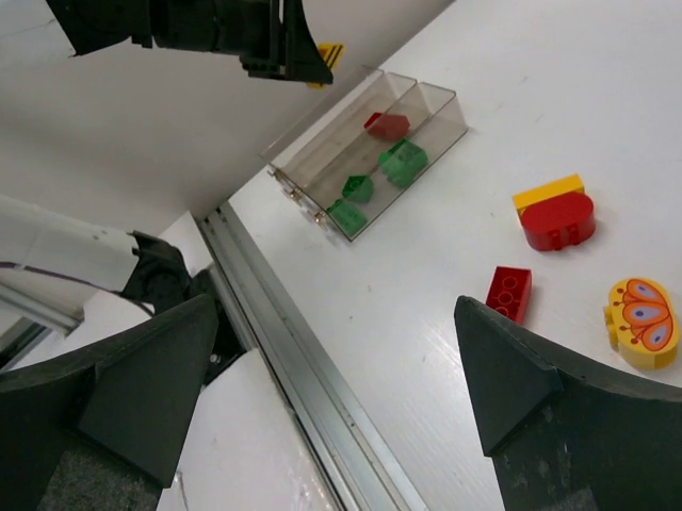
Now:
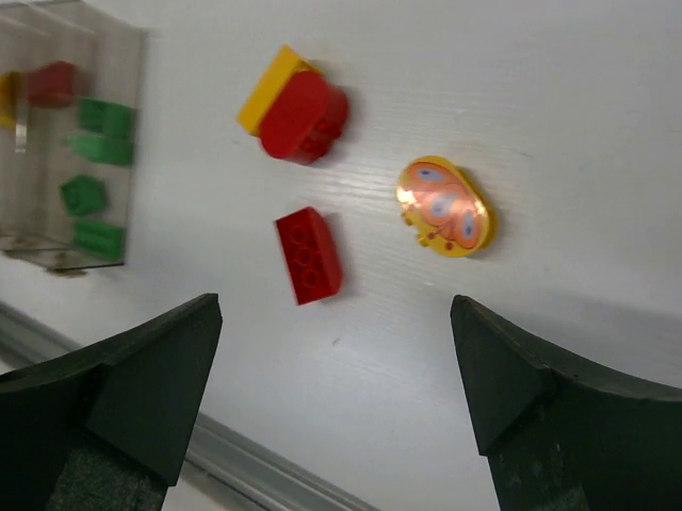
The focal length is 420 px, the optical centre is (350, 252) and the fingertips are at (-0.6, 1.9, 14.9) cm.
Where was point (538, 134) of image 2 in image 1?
out of view
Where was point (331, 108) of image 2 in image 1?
[585, 224]
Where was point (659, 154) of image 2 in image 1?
out of view
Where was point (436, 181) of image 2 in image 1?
[647, 297]
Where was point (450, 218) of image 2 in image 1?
[646, 324]
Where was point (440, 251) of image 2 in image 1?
[625, 341]
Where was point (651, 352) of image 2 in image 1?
out of view
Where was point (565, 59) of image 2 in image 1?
out of view
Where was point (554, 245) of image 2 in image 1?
out of view
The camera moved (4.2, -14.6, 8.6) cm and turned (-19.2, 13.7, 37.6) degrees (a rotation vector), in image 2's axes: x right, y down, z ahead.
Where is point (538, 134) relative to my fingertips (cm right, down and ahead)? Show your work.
Match in image 1: out of view, so can't triangulate
Depth by eye ~ 24.1 cm
Right of the camera = (x - centre x) * depth / focal length = (538 - 350) * 24.1 / 420 = 10.8 cm
Down from the camera = (y - centre y) * depth / focal length = (134 - 252) * 24.1 / 420 = -6.8 cm
Offset = (right, down, depth) - fingertips = (10.8, -6.8, 24.1) - (-0.6, 1.9, 14.9) = (11.4, -8.7, 9.2) cm
If I closed now, would that point be between the fingertips? no
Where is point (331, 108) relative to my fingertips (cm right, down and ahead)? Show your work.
Match in image 1: (585, 224)
Lens distortion: small
With the camera's turn undone = (585, 224) rotated by (19.2, -13.7, -37.6) degrees = (382, -25)
Disparity in y = -25 - 108 = -133 px
Pixels from centre = -25 - 252 = -277 px
Depth = (focal length * move down - pixels from centre * move ahead) / disparity = (420 * (-14.6) - (-277) * 8.6) / (-133) = (-6132 - (-2382.2)) / (-133) = -3749.8 / (-133) = 28.2 cm
Right of the camera ~ -1.2 cm
Down from the camera ~ -9.8 cm
Offset = (right, down, depth) - fingertips = (-1.2, -9.8, 28.2) - (-0.6, 1.9, 14.9) = (-0.6, -11.7, 13.3) cm
If I closed now, would that point be between the fingertips? no
